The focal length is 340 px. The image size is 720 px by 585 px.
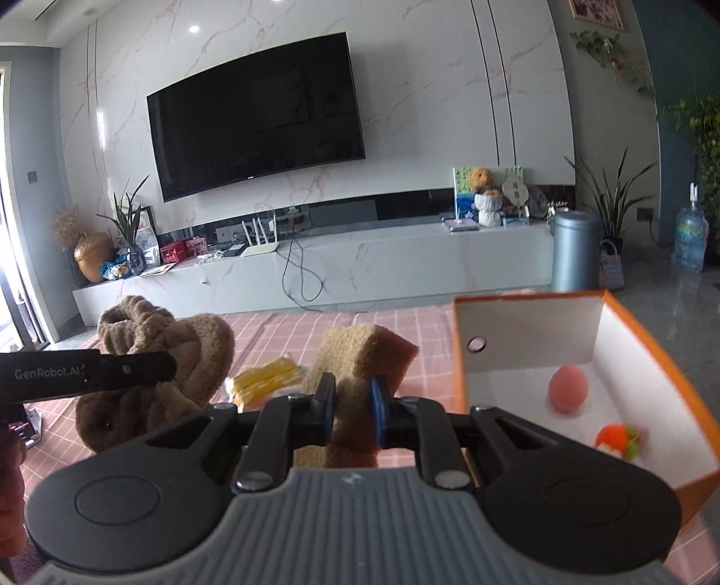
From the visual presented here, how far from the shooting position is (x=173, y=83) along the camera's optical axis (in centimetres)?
150.6

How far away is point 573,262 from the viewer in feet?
4.247

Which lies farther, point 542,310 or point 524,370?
point 524,370

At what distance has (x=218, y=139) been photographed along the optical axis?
1.559m

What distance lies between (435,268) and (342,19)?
143.3 cm

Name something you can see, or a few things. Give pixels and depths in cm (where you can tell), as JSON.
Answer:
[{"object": "large black wall-mounted TV screen", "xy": [256, 114], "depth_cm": 148.9}, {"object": "orange toy", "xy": [617, 440], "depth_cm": 23.3}, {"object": "pink round soft ball", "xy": [568, 389], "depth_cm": 32.5}, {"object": "orange-rimmed white box", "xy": [531, 333], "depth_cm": 38.4}, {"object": "sponge", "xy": [360, 360]}]

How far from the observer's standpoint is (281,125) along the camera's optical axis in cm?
150.6

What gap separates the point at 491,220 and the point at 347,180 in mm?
773

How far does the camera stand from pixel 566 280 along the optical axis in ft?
4.435

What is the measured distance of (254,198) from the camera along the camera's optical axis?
1786mm

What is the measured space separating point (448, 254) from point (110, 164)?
7.504 ft

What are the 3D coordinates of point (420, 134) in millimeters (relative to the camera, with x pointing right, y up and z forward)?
(334, 865, 1552)

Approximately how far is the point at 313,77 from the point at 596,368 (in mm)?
1659

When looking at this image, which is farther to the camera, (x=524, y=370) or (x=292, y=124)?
(x=292, y=124)

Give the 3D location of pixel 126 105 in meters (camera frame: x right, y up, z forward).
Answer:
(-1.523, 1.319, 1.566)

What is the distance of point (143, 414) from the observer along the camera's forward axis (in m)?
0.172

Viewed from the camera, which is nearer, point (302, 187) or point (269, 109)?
point (269, 109)

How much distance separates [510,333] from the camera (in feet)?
1.283
